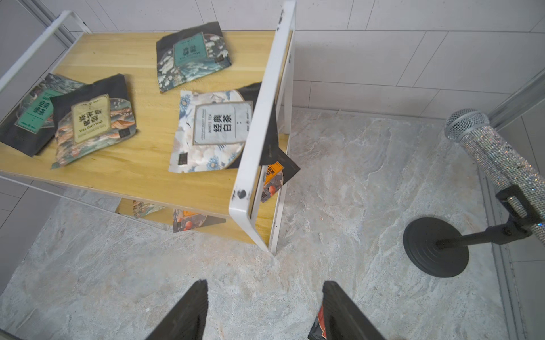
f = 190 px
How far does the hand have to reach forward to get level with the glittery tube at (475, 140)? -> 214mm
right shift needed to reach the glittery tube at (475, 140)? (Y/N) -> Y
